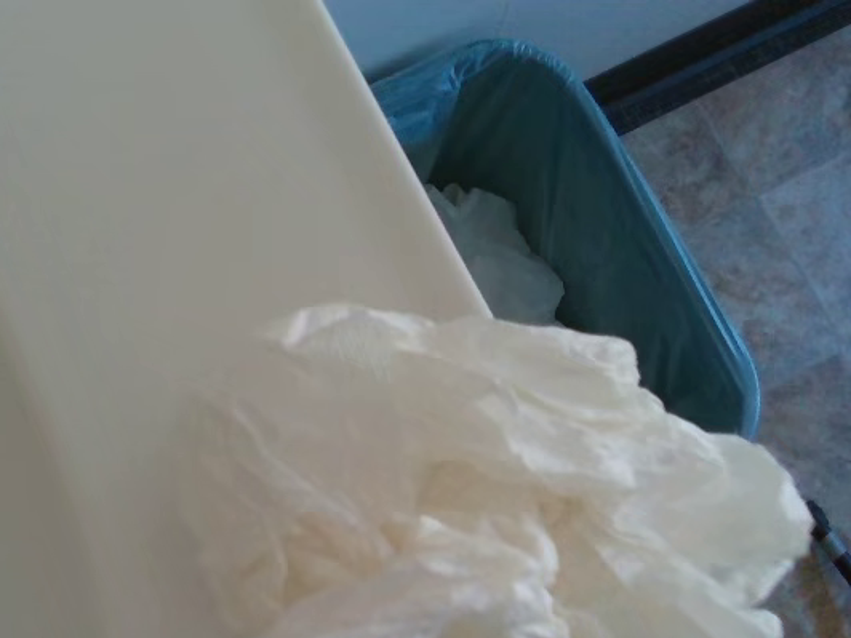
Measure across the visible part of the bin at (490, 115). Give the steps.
True span ≈ 33.8 cm
Opposite edges: (432, 59), (759, 393)
Span in the image = √((759 − 432)² + (393 − 59)²) = 467 px
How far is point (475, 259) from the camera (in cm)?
88.4
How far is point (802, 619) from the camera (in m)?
1.037
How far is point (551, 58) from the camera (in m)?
0.719
